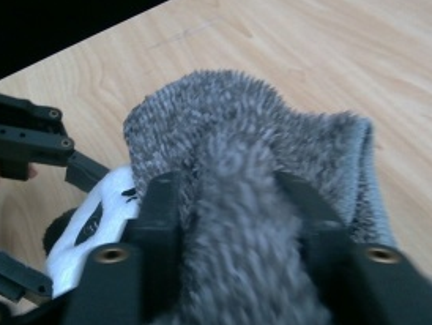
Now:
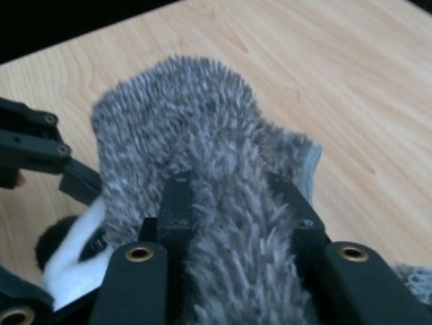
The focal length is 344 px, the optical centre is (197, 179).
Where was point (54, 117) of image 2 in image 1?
[58, 112]
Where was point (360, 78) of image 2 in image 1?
[367, 53]
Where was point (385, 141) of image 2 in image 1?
[393, 115]
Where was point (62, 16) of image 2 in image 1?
[74, 19]
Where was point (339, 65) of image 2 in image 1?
[345, 42]
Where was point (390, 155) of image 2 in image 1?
[398, 129]
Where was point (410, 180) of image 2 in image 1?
[420, 154]
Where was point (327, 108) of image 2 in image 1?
[332, 86]
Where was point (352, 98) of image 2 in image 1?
[358, 74]
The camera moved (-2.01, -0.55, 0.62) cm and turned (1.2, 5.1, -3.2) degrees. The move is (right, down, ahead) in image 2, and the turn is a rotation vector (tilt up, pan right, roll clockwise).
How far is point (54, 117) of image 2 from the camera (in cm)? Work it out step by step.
Match in image 1: (58, 112)
Lens distortion: small
Corrected for the turn = (58, 112) rotated by (-1.2, -5.1, 3.2) degrees = (26, 108)
Parallax in x = 26 − 54 = -28 px
Pixels from centre = 26 − 197 = -171 px
Depth = (focal length × move right − pixels from centre × move ahead) / parallax = (344 × (-2.01) − (-171) × 0.62) / (-28) = (-691.44 − (-106.02)) / (-28) = -585.42 / (-28) = 20.9 cm
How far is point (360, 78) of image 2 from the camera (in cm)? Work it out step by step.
Match in image 1: (367, 53)
Lens distortion: small
Corrected for the turn = (367, 53) rotated by (-1.2, -5.1, 3.2) degrees = (336, 74)
Parallax in x = 336 − 360 = -24 px
Pixels from centre = 336 − 197 = 139 px
Depth = (focal length × move right − pixels from centre × move ahead) / parallax = (344 × (-2.01) − 139 × 0.62) / (-24) = (-691.44 − 86.18) / (-24) = -777.62 / (-24) = 32.4 cm
